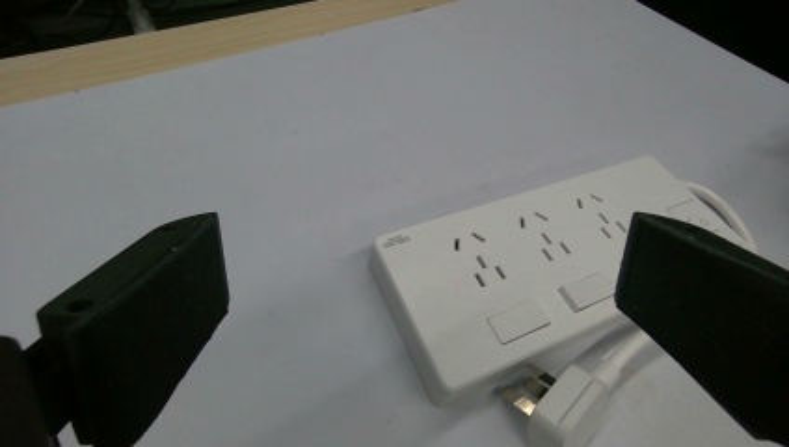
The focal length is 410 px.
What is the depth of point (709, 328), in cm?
7.4
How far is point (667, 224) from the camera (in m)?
0.08
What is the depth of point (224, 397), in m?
0.18
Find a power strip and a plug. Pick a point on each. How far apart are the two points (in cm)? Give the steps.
Power strip: at (497, 274), depth ≈ 21.2 cm
Plug: at (562, 403), depth ≈ 16.7 cm
Gap in the image plane ≈ 5.0 cm
Depth gap = 21.2 − 16.7 = 4.5 cm
Distance = √(gap in the image plane² + depth gap²) = √(5.0² + 4.5²) = 6.7 cm
